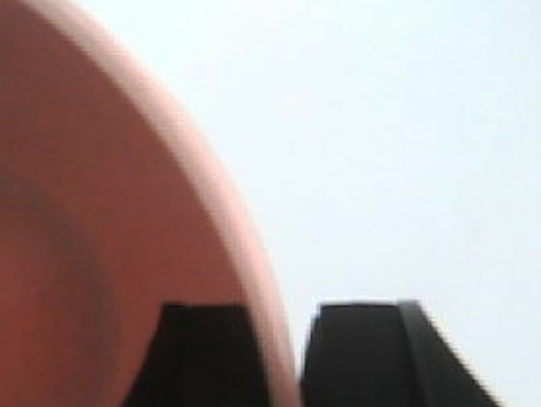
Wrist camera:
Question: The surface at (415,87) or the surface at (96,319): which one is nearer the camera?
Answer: the surface at (96,319)

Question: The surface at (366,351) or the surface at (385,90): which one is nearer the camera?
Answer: the surface at (366,351)

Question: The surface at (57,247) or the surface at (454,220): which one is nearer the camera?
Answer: the surface at (57,247)

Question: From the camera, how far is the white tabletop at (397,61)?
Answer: about 23.1 in

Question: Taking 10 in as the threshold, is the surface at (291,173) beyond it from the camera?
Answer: yes

